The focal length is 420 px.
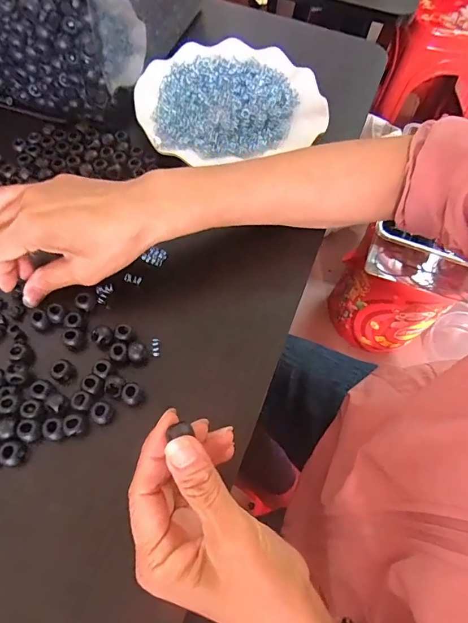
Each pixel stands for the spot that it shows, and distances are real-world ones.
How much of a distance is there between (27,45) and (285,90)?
0.239 metres

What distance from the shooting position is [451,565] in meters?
0.234

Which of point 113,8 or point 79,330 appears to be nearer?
point 79,330

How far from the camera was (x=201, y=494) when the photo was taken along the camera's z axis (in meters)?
0.209

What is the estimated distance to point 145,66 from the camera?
0.443m

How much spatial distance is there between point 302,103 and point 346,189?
0.152 metres

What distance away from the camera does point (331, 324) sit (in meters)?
1.193

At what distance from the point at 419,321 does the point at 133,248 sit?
811 millimetres

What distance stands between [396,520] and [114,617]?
20.5 cm

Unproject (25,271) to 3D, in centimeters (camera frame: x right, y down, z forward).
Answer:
(-16.5, -3.2, 33.1)

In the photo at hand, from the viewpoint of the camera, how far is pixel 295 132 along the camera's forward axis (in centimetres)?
41.5

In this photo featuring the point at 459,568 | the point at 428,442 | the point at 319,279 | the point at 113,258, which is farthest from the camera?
the point at 319,279

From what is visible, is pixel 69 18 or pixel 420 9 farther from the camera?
pixel 420 9

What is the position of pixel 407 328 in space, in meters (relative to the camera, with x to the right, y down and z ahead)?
(0.404, 0.039, 0.976)

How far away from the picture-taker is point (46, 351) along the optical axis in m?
0.328

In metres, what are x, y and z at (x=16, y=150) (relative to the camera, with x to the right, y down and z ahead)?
(-0.205, -0.152, 0.396)

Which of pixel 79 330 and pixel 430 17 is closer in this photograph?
pixel 79 330

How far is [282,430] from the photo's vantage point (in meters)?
0.541

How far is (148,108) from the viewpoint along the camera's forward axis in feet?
1.364

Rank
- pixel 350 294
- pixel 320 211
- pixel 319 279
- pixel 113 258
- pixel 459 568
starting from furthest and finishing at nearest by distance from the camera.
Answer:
pixel 319 279 > pixel 350 294 > pixel 320 211 > pixel 113 258 > pixel 459 568

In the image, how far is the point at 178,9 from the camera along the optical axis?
459mm

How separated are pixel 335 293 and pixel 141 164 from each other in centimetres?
79.8

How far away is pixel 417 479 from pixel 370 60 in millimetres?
491
